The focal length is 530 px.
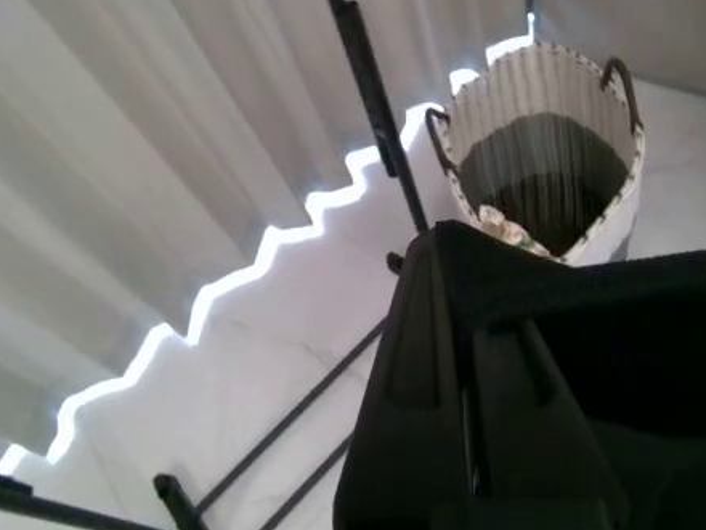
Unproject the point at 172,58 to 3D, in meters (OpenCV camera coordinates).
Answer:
(-0.353, -0.408, 1.060)

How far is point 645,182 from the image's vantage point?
1244mm

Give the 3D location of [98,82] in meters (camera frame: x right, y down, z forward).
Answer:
(-0.464, -0.335, 0.997)

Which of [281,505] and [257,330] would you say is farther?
[257,330]

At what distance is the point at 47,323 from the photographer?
3.804 ft

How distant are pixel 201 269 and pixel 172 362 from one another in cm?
24.1

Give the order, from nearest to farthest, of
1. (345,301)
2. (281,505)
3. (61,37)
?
1. (61,37)
2. (281,505)
3. (345,301)

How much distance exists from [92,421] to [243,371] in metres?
0.38

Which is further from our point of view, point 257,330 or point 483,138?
point 257,330

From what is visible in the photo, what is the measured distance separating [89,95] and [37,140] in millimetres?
123

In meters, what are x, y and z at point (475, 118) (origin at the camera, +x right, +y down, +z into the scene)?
(0.247, -0.294, 1.020)

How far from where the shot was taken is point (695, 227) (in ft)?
3.71

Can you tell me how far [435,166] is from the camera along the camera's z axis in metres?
1.48

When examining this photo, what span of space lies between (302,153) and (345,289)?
0.37 metres

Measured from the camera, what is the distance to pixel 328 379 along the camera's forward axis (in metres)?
1.20

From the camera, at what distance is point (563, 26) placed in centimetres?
155.8

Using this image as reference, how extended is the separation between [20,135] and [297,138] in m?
0.59

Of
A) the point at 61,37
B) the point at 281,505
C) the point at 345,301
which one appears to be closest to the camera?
the point at 61,37

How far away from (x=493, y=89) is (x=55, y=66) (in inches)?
31.40

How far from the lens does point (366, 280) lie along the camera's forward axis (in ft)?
4.36

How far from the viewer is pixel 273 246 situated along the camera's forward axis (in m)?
1.46

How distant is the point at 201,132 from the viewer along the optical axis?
1.18 metres

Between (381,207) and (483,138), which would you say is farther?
(381,207)
